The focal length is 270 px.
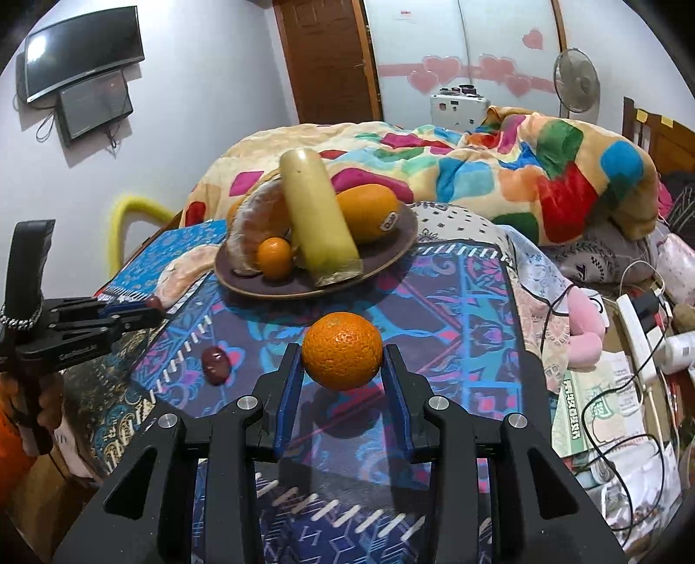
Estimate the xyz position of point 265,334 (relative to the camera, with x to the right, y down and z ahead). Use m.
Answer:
(-0.052, 0.033, 0.182)

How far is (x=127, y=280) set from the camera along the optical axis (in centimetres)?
30.5

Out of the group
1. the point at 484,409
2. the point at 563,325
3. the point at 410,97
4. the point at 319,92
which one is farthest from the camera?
the point at 319,92

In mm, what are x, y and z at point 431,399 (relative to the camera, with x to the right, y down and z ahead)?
(29, 35, 75)

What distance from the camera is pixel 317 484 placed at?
0.329 ft

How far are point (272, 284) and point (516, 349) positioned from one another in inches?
7.23

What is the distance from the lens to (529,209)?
37.6cm

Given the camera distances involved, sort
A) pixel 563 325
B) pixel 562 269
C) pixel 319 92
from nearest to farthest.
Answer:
pixel 563 325
pixel 562 269
pixel 319 92

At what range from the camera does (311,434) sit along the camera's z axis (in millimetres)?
123

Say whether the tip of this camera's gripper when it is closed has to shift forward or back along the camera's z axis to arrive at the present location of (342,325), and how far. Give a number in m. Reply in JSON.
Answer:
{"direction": "back", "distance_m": 0.018}

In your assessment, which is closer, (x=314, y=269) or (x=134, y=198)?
(x=314, y=269)

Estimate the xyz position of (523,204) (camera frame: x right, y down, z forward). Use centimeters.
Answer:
(32.8, -14.8, 38.0)

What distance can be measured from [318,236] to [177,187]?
1581mm

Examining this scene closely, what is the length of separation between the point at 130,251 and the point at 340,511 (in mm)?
1478

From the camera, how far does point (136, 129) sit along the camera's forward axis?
926mm

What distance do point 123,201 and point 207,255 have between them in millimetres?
1218

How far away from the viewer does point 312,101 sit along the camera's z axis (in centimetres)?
224.8

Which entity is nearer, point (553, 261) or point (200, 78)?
point (553, 261)

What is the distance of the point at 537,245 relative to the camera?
1.292 ft

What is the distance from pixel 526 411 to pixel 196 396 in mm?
196

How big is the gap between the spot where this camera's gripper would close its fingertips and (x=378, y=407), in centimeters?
3.2

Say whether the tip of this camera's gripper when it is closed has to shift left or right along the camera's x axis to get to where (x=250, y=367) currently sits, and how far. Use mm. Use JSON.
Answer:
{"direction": "left", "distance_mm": 58}

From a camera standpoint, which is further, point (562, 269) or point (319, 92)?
point (319, 92)

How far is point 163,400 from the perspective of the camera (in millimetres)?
145

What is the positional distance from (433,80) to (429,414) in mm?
2113

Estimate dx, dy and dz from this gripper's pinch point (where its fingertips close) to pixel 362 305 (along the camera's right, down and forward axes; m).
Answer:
(0.015, -0.024, 0.060)

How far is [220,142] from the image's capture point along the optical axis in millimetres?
1588
